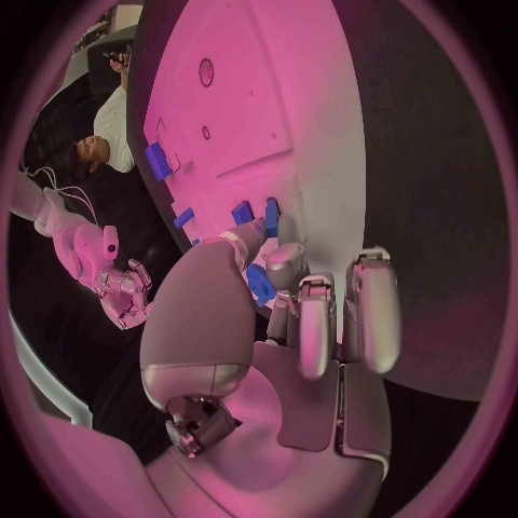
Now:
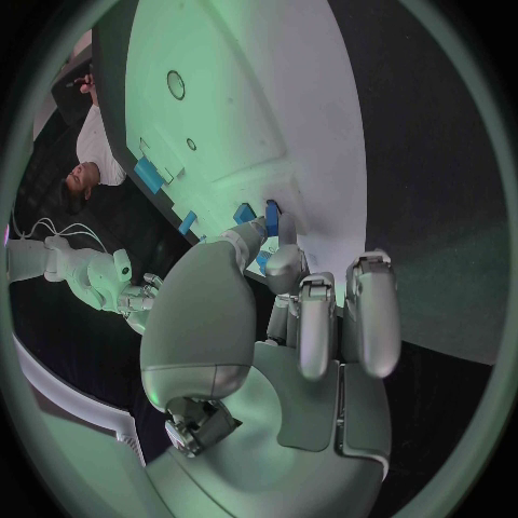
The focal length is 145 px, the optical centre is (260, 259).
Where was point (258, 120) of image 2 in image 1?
[272, 114]
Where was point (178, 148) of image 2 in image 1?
[192, 136]
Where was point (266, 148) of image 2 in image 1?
[275, 141]
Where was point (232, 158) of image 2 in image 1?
[242, 149]
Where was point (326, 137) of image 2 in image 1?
[330, 137]
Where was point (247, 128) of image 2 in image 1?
[261, 121]
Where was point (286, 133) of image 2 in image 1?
[295, 131]
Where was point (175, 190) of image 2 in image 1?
[178, 184]
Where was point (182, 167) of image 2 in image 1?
[191, 159]
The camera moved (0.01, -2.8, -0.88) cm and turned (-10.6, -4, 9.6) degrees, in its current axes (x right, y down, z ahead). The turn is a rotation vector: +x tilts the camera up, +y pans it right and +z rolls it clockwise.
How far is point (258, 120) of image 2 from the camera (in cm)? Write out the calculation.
Same point in image 1: (272, 114)
Lens distortion: small
Corrected for the turn = (272, 114) rotated by (10.6, 4, -9.6) degrees = (253, 46)
Parallax in y = 46 - 120 = -74 px
Pixels from centre = 46 - 259 = -213 px
Depth = (focal length * move down - pixels from centre * move ahead) / parallax = (145 * (-2.8) - (-213) * (-0.88)) / (-74) = (-406 - 187.44) / (-74) = -593.44 / (-74) = 8.0 cm
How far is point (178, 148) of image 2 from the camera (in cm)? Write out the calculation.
Same point in image 1: (192, 136)
Lens distortion: too large to triangulate
Depth: about 14.1 cm
